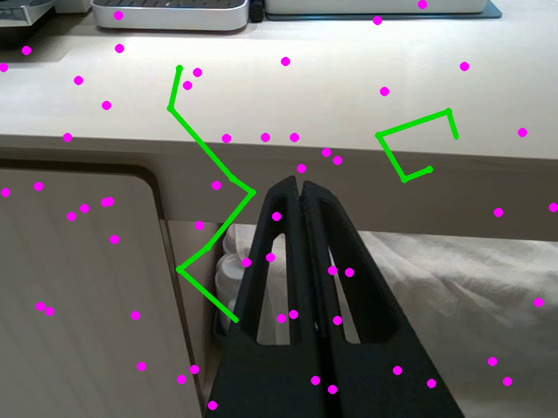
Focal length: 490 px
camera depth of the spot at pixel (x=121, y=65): 53.4 cm
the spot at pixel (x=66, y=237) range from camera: 51.1 cm
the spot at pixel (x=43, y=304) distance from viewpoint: 60.1 cm
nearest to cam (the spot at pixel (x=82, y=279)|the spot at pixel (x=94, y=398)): the spot at pixel (x=82, y=279)
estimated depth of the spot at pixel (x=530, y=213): 45.5 cm
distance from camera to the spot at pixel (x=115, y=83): 50.4 cm
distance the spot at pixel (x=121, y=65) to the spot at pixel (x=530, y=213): 44.0 cm
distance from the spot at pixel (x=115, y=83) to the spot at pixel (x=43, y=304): 29.6 cm
